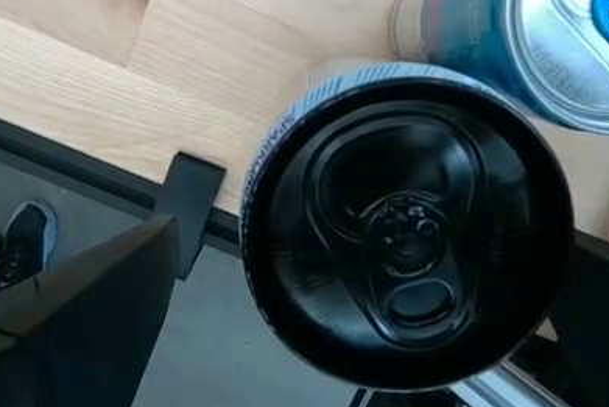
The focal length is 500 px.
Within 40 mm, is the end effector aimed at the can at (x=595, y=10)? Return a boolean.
False
